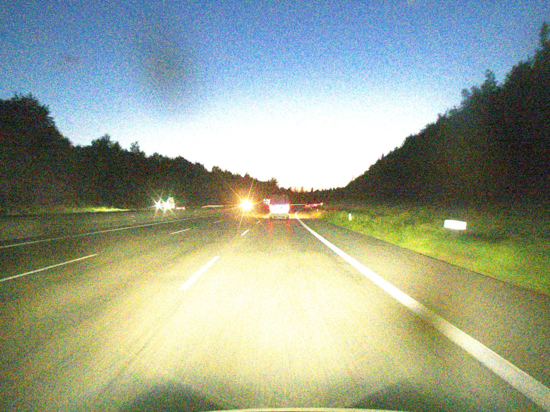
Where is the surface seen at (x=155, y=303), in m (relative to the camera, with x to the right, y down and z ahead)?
(-1.87, 1.45, 8.75)

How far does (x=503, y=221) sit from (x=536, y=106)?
1997 cm

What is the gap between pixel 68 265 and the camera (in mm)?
13868

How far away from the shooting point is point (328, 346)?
20.1 ft

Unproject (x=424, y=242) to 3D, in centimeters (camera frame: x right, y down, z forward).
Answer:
(541, 128, 2006)

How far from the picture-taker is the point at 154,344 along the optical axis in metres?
6.24

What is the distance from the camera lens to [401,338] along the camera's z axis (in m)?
6.56

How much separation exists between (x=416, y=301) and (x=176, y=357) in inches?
191

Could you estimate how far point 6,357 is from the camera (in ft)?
18.5

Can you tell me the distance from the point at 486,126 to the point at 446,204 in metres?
19.2

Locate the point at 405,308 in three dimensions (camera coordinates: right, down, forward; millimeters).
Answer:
(2026, 1510, 8562)

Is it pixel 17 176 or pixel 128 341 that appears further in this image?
pixel 17 176

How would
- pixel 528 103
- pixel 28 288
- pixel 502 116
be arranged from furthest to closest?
pixel 502 116 > pixel 528 103 > pixel 28 288

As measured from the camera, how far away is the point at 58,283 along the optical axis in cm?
1069

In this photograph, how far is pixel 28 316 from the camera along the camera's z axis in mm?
7657

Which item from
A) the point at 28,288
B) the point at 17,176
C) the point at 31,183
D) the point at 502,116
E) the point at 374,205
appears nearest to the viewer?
the point at 28,288

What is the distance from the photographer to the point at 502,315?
26.2 ft

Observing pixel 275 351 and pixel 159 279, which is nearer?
pixel 275 351

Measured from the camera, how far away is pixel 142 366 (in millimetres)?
5384

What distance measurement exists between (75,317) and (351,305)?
4.09 m

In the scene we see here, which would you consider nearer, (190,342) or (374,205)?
(190,342)

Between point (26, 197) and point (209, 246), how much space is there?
58862 millimetres

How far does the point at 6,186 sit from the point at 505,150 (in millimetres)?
54841
